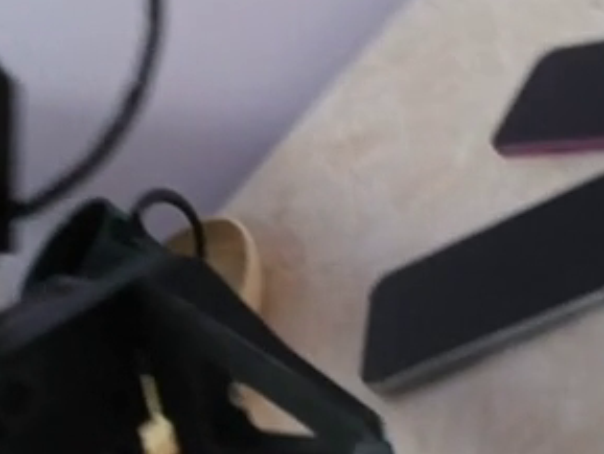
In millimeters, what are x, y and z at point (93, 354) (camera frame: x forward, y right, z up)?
(276, -55, -33)

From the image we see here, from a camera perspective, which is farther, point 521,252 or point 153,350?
point 521,252

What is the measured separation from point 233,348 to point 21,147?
53.3cm

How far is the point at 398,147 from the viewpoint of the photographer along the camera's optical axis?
63.7 cm

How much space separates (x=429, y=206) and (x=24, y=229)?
13.56 inches

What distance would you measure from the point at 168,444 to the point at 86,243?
16.1cm

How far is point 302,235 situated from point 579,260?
0.243 metres

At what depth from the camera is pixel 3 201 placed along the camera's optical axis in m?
0.244

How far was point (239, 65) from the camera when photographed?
0.790 m

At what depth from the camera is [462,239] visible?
1.682 ft

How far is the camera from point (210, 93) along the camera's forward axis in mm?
790

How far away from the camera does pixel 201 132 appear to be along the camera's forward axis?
0.799 meters

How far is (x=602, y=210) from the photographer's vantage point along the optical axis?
453mm

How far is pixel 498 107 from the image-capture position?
58.3 cm

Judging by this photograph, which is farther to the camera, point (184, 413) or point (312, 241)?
point (312, 241)

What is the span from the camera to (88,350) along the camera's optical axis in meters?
0.275

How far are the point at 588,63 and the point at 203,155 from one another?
35.6 cm

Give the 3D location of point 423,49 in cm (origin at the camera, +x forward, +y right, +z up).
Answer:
(69.3, 7.9, 11.7)

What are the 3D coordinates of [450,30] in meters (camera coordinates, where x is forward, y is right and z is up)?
(0.682, 0.096, 0.128)

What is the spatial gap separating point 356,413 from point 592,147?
0.935 feet

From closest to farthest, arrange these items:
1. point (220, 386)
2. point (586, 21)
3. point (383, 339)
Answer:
point (220, 386), point (383, 339), point (586, 21)

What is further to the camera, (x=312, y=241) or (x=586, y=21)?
(x=312, y=241)

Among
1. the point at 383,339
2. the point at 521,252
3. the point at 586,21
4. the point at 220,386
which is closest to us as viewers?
the point at 220,386
